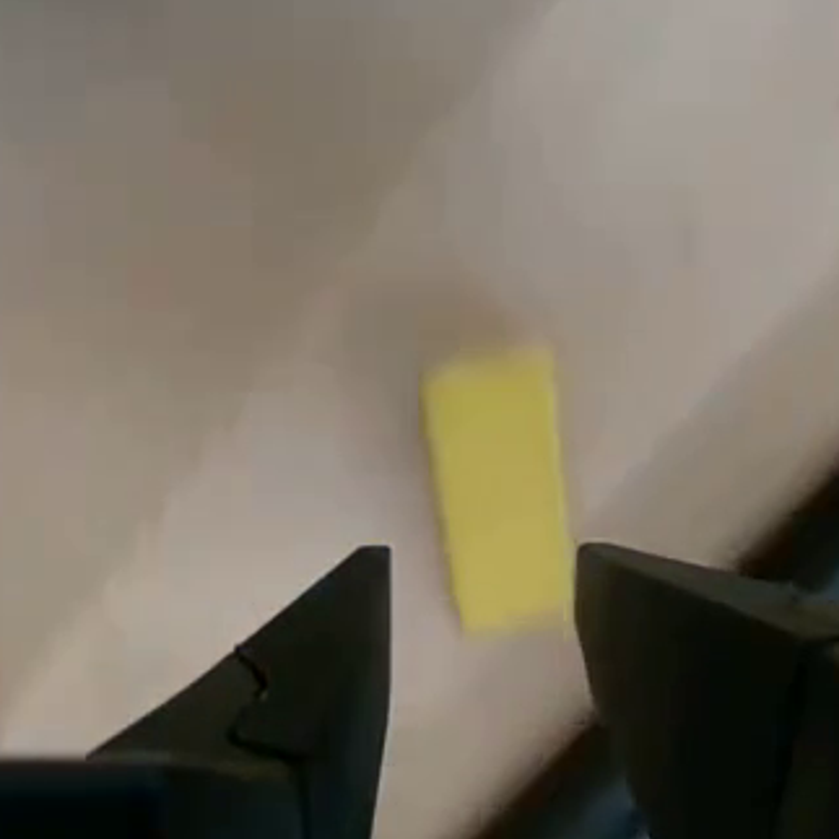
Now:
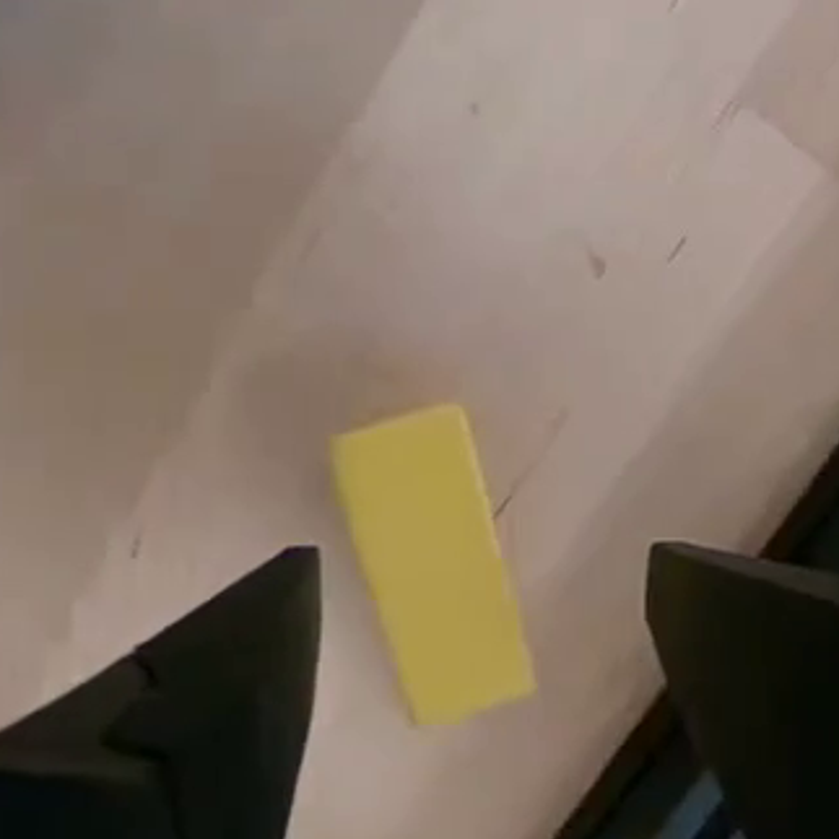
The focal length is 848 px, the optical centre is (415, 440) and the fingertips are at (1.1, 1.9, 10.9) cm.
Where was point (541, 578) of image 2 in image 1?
[594, 512]
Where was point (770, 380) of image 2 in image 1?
[821, 364]
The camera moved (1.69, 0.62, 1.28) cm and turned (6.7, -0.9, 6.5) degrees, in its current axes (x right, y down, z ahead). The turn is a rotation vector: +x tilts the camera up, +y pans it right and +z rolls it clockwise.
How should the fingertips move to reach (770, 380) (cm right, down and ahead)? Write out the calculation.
Same point in image 1: (821, 364)
Lens distortion: small
Without the rotation = (821, 364) rotated by (-6.7, 0.9, -6.5) degrees = (829, 417)
Disparity in x = 829 − 770 = 59 px
Pixels from centre = 829 − 415 = 414 px
Depth = (focal length × move right − pixels from centre × move ahead) ÷ disparity = (848 × 1.69 − 414 × 1.28) ÷ 59 = (1433.12 − 529.92) ÷ 59 = 903.2 ÷ 59 = 15.3 cm
Right of the camera = (x − centre x) × depth ÷ focal length = (770 − 415) × 15.3 ÷ 848 = 6.4 cm
Down from the camera = (y − centre y) × depth ÷ focal length = (380 − 440) × 15.3 ÷ 848 = -1.1 cm
Offset = (right, down, depth) − fingertips = (6.4, -1.1, 15.3) − (1.1, 1.9, 10.9) = (5.3, -3.0, 4.4) cm
If I closed now, would that point be between the fingertips? no
